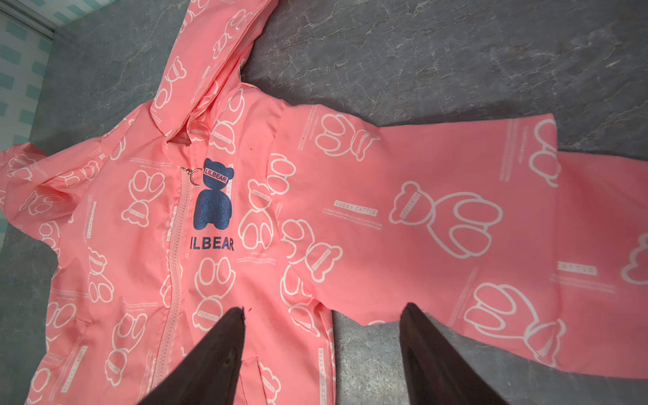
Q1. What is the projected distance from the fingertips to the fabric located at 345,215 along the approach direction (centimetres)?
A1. 11.6 centimetres

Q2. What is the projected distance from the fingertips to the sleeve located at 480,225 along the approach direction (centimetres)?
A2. 6.8 centimetres

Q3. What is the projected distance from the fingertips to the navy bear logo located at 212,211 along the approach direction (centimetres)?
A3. 15.1 centimetres

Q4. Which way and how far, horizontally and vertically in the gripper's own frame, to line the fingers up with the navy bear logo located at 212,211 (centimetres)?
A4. left 11.8 centimetres and down 3.5 centimetres

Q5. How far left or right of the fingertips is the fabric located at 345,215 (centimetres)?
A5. right 2.2 centimetres

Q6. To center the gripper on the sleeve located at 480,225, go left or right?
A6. right

